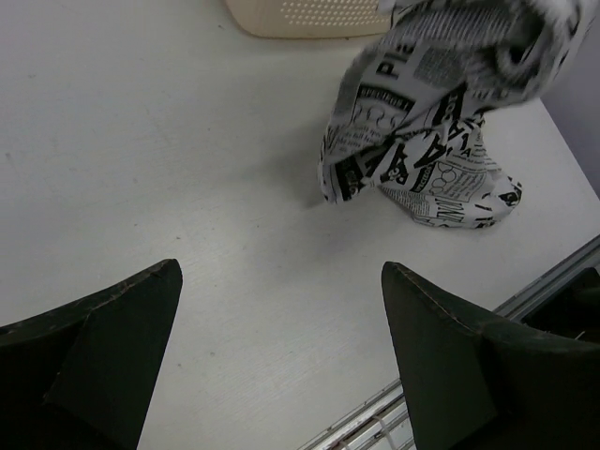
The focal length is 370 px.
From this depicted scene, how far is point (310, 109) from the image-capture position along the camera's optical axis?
0.53 metres

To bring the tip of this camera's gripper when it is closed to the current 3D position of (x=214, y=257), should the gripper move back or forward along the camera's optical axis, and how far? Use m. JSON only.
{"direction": "forward", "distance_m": 0.272}

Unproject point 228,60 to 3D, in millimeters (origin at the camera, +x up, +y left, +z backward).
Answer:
(231, 89, -504)

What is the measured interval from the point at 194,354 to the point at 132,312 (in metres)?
0.30

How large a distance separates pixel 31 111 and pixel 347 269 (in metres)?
0.41

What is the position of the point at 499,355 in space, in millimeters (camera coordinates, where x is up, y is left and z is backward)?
(-23, -37, -65)

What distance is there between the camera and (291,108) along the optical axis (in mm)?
517

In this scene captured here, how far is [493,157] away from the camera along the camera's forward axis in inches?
24.98

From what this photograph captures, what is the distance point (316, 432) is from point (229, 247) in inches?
9.04

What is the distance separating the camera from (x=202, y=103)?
0.47m

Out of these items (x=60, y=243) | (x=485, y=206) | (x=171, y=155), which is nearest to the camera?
(x=60, y=243)

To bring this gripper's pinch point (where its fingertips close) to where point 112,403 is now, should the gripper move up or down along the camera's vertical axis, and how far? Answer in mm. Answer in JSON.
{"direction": "down", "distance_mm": 29}

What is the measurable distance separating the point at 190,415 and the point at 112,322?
0.32 m

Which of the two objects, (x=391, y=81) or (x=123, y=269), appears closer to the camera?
(x=391, y=81)

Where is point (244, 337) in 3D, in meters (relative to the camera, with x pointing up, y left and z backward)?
(-0.121, 0.054, -0.408)

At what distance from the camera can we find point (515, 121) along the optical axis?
0.68 meters

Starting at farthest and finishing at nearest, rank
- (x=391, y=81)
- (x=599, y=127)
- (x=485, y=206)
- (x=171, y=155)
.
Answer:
(x=599, y=127) → (x=485, y=206) → (x=171, y=155) → (x=391, y=81)

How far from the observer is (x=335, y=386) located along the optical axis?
0.43m

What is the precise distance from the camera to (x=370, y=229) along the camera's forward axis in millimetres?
505

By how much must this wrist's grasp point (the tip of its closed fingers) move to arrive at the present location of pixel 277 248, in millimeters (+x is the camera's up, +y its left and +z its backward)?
(-8, 13, -301)

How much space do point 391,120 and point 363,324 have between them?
255mm

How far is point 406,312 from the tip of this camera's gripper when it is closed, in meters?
0.05

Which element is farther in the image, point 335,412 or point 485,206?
point 485,206

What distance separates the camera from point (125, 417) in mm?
103

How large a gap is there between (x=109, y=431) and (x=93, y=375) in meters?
0.02

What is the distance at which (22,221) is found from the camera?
0.36 metres

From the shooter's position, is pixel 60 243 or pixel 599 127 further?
pixel 599 127
